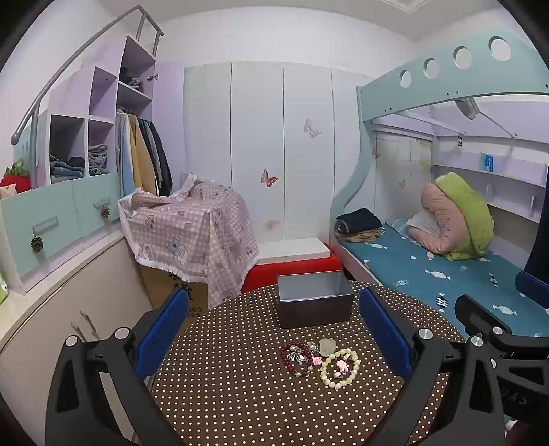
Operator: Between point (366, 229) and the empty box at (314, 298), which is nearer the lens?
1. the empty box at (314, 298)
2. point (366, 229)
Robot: 1.
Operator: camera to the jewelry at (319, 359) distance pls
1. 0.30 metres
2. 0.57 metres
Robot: 1.
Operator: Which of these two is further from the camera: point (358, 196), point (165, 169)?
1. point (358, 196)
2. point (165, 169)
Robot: 1.
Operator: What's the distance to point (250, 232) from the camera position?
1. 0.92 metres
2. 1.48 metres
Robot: 2.
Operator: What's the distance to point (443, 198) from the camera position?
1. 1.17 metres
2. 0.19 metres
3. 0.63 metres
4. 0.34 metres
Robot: 1.
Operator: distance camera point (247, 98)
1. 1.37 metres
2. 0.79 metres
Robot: 1.
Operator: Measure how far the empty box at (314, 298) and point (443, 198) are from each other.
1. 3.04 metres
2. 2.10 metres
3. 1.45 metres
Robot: 3.
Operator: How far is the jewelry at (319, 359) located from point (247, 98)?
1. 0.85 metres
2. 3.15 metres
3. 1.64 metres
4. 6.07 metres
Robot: 3.
